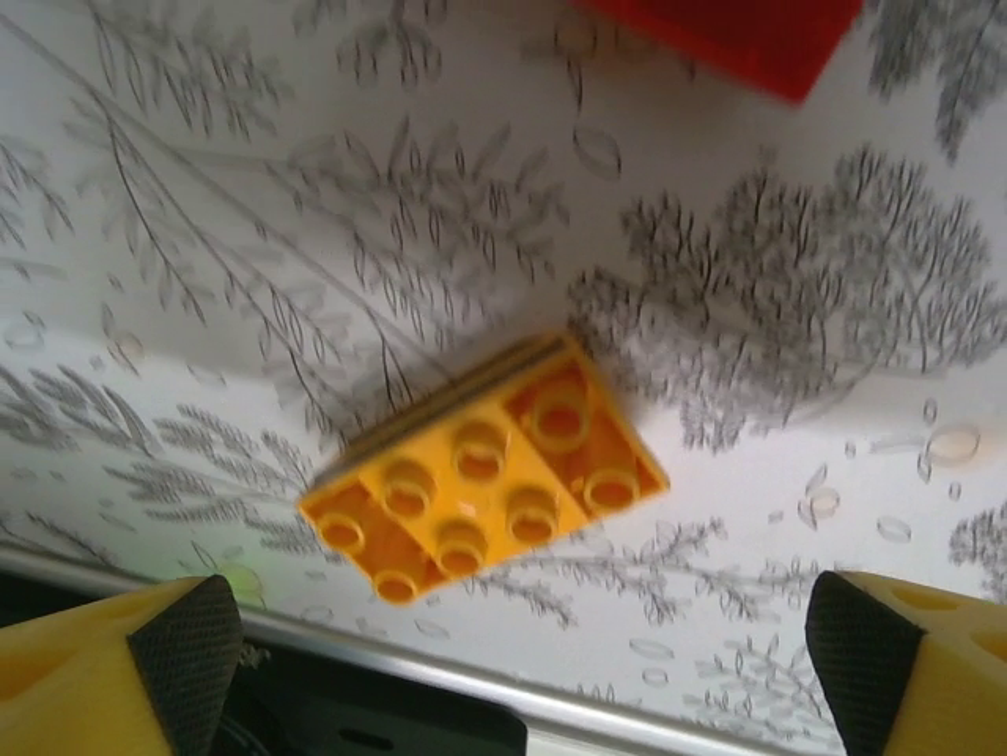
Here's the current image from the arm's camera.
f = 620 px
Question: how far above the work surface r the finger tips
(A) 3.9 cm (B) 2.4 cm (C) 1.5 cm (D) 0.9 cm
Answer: (A)

